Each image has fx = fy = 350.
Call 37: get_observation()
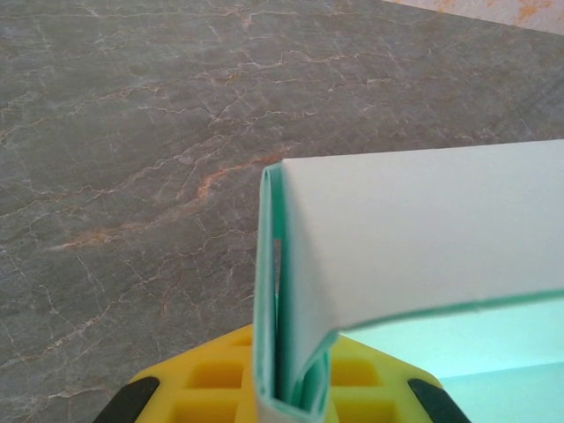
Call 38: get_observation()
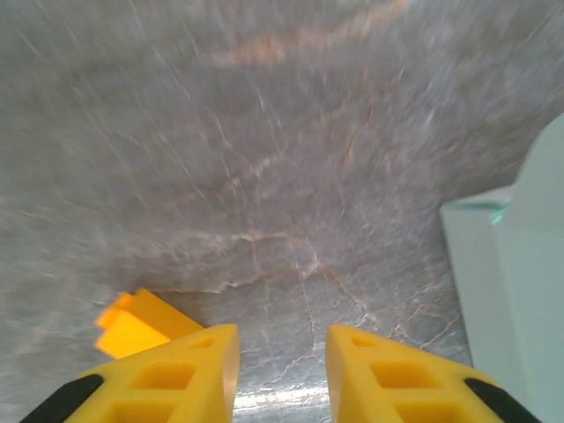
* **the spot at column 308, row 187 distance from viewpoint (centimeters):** 16
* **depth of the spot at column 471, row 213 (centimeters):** 17
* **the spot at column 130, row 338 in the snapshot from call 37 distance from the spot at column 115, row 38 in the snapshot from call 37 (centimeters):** 24
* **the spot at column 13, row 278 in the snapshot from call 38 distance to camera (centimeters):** 14
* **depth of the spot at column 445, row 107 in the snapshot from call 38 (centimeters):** 17
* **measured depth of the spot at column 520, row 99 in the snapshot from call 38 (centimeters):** 18
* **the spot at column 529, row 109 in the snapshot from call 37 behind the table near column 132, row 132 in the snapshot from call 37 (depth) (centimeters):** 18
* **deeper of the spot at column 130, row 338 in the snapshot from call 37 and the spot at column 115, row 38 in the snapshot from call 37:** spot at column 115, row 38 in the snapshot from call 37
